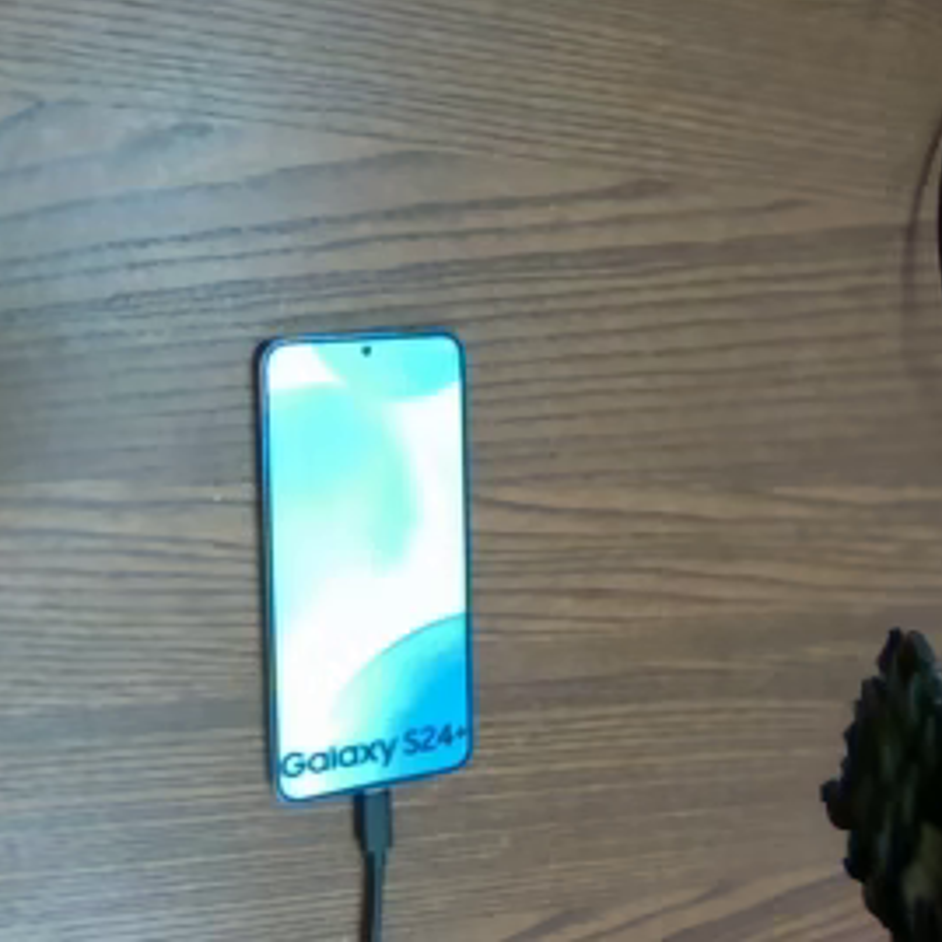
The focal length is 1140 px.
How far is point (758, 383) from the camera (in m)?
0.465
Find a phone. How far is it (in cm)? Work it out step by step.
Location: (362, 393)
Opposite edges: (360, 336), (373, 787)
Apparent size = √((373 − 360)² + (787 − 336)²) = 451 px
True size ≈ 15.8 cm
Depth = focal length × true size / apparent size = 1140 × 15.8 / 451 = 39.9 cm
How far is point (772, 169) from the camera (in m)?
0.466
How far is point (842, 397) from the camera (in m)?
0.483
